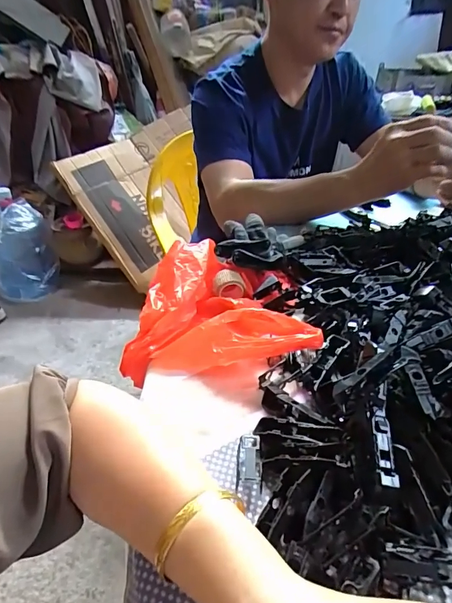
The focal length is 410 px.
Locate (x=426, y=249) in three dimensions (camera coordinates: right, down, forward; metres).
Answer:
(0.249, -0.063, 0.506)

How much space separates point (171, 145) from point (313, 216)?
87.1cm

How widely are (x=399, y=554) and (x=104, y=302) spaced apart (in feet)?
6.838

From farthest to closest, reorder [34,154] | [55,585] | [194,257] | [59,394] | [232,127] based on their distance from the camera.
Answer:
[34,154]
[55,585]
[232,127]
[194,257]
[59,394]

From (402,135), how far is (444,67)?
2.082 metres

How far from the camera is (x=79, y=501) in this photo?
253 mm

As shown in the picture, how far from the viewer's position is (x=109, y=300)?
218.2 centimetres

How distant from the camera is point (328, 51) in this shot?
82.6cm

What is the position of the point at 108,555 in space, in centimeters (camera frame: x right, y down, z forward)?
(-30.1, 64.8, 100.2)

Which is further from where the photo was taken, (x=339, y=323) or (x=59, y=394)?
(x=339, y=323)

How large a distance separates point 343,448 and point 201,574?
0.416ft

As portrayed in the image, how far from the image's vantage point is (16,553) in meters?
0.221

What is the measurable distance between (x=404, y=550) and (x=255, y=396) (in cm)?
16.2

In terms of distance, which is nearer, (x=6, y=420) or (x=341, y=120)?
(x=6, y=420)

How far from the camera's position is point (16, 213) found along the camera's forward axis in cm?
206.5

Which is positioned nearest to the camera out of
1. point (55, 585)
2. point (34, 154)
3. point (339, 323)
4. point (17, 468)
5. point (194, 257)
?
point (17, 468)

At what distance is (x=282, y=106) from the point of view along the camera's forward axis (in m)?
0.929

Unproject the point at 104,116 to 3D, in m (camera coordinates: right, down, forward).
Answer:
(-0.743, -1.132, 2.597)

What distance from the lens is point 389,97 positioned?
6.569ft

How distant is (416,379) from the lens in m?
0.302

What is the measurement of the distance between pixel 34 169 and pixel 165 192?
0.936 metres

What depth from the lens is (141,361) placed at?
0.406m

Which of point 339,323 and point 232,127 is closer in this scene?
point 339,323
